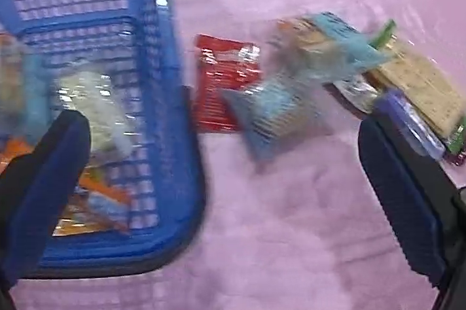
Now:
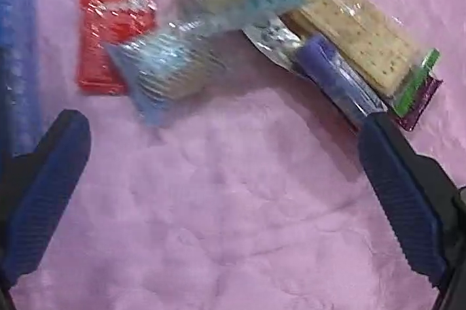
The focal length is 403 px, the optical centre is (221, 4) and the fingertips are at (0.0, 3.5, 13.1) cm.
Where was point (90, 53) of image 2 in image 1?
[206, 96]
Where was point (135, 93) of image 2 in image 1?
[247, 131]
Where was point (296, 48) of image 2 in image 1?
[375, 98]
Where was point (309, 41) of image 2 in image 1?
[387, 93]
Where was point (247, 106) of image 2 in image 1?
[336, 145]
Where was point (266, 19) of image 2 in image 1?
[351, 74]
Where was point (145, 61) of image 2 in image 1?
[258, 104]
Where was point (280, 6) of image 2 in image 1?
[368, 64]
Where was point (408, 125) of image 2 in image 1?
[457, 161]
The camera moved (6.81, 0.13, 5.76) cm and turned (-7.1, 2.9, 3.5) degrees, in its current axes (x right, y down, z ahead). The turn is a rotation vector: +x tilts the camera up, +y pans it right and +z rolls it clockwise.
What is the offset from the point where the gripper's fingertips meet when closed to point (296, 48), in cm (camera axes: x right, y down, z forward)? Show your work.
Match in image 1: (375, 98)
Lens distortion: too large to triangulate
Estimated depth ≈ 29.2 cm
Right of the camera = (x − centre x) × depth ÷ focal length = (296 − 221) × 29.2 ÷ 403 = 5.4 cm
Down from the camera = (y − centre y) × depth ÷ focal length = (48 − 4) × 29.2 ÷ 403 = 3.2 cm
From the fingertips = (right, down, depth) − fingertips = (5.4, 3.2, 29.2) − (0.0, 3.5, 13.1) = (5.4, -0.3, 16.1) cm
Is that point where the fingertips would close? no
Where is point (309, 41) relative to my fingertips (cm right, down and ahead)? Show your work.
Match in image 1: (387, 93)
Lens distortion: too large to triangulate
Estimated depth ≈ 27.0 cm
Right of the camera = (x − centre x) × depth ÷ focal length = (309 − 221) × 27.0 ÷ 403 = 5.9 cm
Down from the camera = (y − centre y) × depth ÷ focal length = (41 − 4) × 27.0 ÷ 403 = 2.5 cm
From the fingertips = (right, down, depth) − fingertips = (5.9, 2.5, 27.0) − (0.0, 3.5, 13.1) = (5.9, -1.0, 13.9) cm
Is that point where the fingertips would close? no
